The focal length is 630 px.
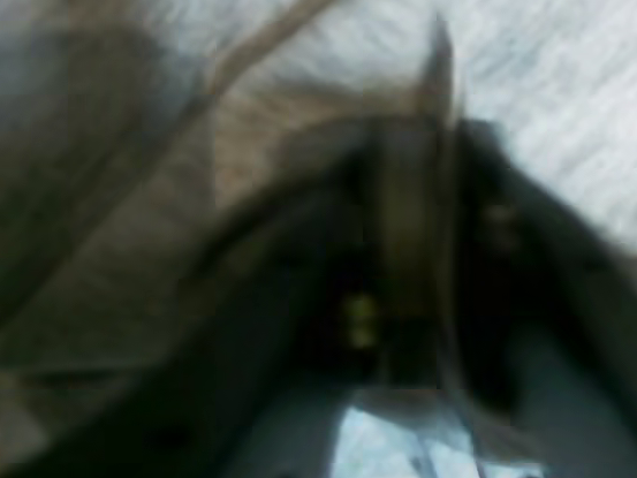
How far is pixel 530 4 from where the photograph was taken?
0.117 m

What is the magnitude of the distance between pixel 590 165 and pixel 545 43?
1.02 inches

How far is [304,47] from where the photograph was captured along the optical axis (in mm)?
120

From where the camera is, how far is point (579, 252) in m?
0.081

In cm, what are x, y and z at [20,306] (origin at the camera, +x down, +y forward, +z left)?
(1.3, 13.7, 5.7)

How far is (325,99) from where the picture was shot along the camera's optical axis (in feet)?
0.397

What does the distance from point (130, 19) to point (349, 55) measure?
0.134ft

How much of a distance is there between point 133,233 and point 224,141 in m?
0.025

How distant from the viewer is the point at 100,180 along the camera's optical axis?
0.428ft

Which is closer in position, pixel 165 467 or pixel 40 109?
pixel 165 467

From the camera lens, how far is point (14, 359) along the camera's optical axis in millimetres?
139

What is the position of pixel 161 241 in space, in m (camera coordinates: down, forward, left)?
(0.000, 0.129, 0.029)

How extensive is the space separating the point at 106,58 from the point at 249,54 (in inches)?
1.04

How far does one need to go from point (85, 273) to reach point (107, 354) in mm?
16

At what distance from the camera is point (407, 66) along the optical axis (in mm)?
118

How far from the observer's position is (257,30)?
122 mm

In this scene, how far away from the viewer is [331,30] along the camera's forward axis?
4.68 inches

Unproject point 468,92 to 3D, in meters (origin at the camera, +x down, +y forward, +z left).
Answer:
(-0.028, 0.119, -0.029)

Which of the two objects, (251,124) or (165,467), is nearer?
(165,467)

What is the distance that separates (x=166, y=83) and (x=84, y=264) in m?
0.038
